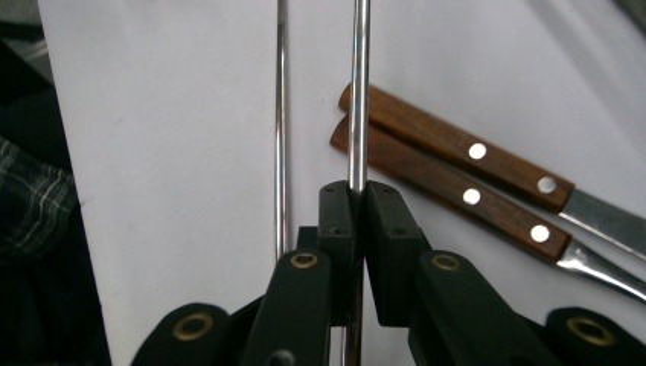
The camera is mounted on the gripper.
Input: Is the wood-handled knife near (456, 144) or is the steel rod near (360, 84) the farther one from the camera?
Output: The wood-handled knife.
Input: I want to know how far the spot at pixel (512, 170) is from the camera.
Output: 12.5 centimetres.
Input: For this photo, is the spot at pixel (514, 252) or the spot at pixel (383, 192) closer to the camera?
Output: The spot at pixel (383, 192).
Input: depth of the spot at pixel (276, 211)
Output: 14.5 centimetres.
